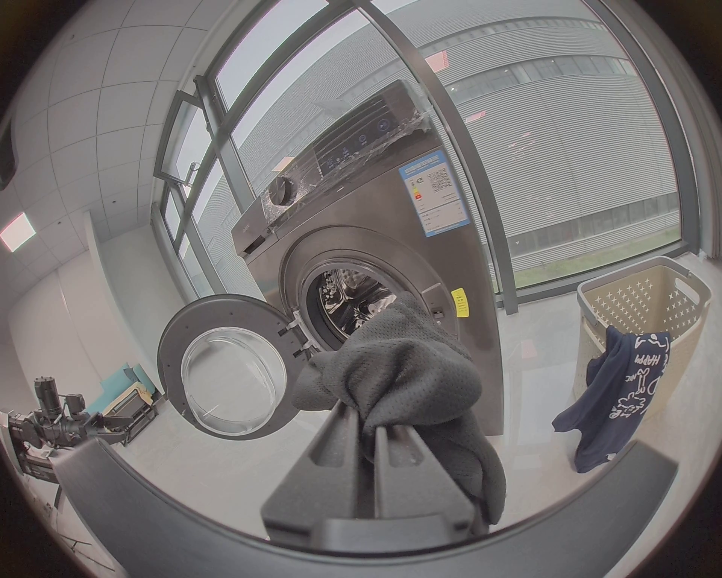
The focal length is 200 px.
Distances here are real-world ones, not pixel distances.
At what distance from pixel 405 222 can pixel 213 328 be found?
512 millimetres

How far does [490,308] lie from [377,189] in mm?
257

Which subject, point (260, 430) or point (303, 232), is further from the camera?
point (260, 430)

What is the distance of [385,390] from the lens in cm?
7.0

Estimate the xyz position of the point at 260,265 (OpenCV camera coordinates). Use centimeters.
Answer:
(-28.5, -6.4, 50.9)

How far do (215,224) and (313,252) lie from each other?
89.06 inches

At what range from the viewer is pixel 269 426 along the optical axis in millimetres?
488

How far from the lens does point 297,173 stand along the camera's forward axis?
32.3 centimetres

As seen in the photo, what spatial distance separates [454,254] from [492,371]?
252 mm

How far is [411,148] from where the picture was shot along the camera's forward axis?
0.756ft

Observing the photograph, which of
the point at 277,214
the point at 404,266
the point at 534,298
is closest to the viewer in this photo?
the point at 404,266

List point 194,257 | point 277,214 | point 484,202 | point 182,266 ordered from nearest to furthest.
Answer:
point 277,214 → point 484,202 → point 194,257 → point 182,266

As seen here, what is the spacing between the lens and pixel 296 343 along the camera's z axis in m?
0.52

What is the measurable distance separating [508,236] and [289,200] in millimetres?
994

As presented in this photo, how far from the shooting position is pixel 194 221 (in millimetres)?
2097

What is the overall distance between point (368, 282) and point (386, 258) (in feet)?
1.31

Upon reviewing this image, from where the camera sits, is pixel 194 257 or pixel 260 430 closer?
pixel 260 430

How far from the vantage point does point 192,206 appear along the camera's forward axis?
191.8cm

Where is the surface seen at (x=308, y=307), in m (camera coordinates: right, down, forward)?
(-0.141, 0.050, 0.506)

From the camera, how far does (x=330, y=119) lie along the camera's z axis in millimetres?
923

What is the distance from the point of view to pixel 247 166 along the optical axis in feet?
4.35

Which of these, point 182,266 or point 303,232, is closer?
point 303,232

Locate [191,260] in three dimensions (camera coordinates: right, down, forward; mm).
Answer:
(-2766, -452, 2531)
